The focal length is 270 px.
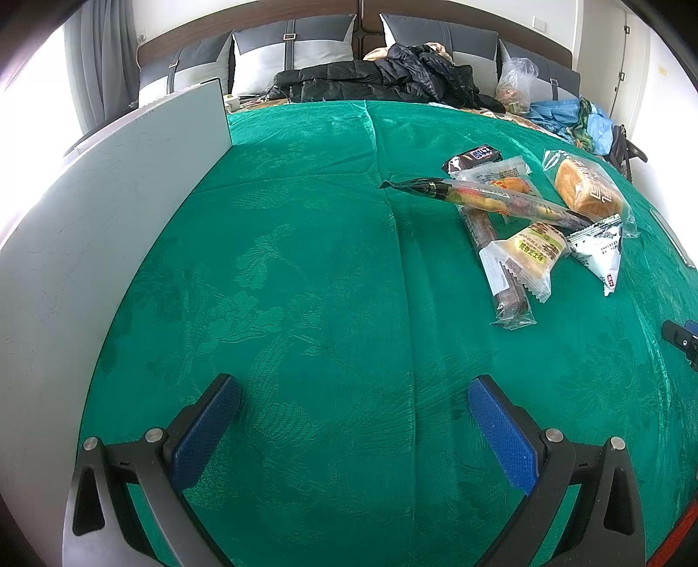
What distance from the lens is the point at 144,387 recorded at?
0.346 feet

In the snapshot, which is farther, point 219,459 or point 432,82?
point 432,82

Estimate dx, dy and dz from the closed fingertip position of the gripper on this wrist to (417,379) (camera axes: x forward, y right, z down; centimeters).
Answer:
(-1.8, 2.9, 0.0)

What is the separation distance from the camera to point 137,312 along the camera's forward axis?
0.13 metres

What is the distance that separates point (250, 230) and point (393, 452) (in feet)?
0.52

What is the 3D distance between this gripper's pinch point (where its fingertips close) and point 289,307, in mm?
45

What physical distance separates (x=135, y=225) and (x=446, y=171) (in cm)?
27.1

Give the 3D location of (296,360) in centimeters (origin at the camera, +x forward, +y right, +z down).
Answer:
(11.9, -2.5, 2.7)

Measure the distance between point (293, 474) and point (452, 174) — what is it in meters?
0.24

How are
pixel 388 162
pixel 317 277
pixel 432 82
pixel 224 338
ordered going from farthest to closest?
pixel 432 82 > pixel 388 162 > pixel 317 277 > pixel 224 338

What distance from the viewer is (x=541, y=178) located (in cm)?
24.1

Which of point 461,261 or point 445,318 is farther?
point 461,261

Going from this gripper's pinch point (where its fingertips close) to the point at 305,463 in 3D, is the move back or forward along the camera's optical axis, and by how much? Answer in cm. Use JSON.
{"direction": "back", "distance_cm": 3.9}

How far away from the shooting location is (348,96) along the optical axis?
0.65m

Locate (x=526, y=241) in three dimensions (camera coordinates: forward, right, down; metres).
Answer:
(0.128, 0.101, -0.034)

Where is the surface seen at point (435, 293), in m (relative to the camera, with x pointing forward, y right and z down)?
(0.140, 0.045, -0.004)

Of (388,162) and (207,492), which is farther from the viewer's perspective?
(388,162)

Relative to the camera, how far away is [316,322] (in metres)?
0.13

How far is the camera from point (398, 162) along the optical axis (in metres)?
0.23

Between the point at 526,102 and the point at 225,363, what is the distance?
4.675 ft

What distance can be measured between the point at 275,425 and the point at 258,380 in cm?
2.2

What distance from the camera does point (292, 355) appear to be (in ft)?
0.39

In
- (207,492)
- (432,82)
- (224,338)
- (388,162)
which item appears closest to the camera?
(207,492)

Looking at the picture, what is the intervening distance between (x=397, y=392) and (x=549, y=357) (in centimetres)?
8.8

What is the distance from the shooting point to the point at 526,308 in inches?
4.70

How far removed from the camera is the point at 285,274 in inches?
5.86

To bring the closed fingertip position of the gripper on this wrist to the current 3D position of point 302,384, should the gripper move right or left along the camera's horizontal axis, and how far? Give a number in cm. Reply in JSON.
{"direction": "left", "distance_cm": 2.1}
